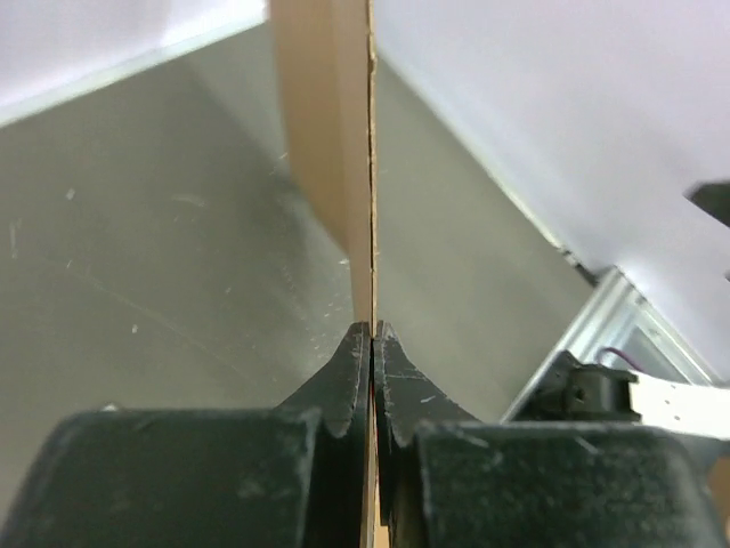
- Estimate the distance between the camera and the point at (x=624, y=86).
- The point at (x=624, y=86) appears at a camera distance of 23.7 inches.
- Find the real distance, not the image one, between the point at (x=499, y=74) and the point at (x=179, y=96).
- distance from the point at (x=499, y=74) to the point at (x=179, y=96) is roughly 19.5 inches
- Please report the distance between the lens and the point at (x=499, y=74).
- Seen from the camera, the point at (x=499, y=74) lies at a depth of 28.4 inches.
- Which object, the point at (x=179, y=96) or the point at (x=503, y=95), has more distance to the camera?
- Ranking the point at (x=179, y=96) and the point at (x=503, y=95) by depth, the farther comes out as the point at (x=503, y=95).
